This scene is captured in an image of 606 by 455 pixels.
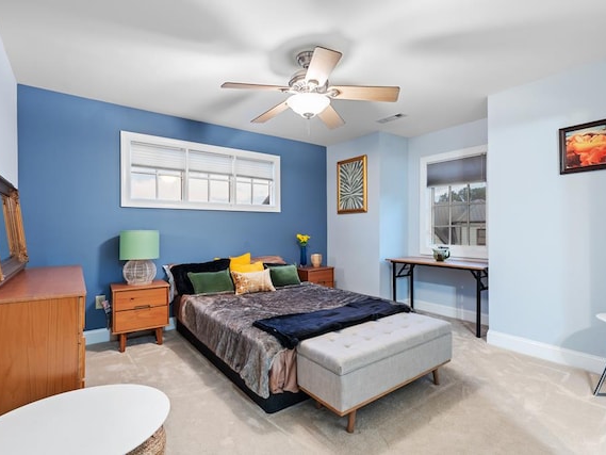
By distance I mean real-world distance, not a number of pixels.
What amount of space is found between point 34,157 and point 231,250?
2.35 m

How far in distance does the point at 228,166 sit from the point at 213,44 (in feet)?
6.88

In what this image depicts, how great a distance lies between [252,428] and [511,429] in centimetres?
158

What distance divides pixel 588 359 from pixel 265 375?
2771 millimetres

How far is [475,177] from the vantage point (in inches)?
168

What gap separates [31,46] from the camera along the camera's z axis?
236 cm

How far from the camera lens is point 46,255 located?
312cm

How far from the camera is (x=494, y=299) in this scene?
3.43 meters

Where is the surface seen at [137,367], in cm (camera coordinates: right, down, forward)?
(-148, 124, 280)

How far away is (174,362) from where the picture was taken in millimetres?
2911

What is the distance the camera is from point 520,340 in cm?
322

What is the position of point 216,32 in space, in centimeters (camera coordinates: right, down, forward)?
(-61, -138, 224)

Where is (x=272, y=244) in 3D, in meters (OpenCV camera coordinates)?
(-0.47, 0.26, 4.80)

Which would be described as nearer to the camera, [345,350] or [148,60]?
[345,350]

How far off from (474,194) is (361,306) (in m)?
2.52

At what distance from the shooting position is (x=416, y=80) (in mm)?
3027

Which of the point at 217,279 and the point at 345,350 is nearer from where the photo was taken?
the point at 345,350

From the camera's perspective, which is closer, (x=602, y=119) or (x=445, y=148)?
(x=602, y=119)

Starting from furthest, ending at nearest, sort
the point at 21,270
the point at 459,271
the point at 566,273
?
the point at 459,271
the point at 566,273
the point at 21,270

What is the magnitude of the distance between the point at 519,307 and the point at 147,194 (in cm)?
423

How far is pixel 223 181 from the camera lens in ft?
14.3

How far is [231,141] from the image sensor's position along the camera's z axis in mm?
4372

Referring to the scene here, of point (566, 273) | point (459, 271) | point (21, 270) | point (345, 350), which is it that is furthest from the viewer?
point (459, 271)
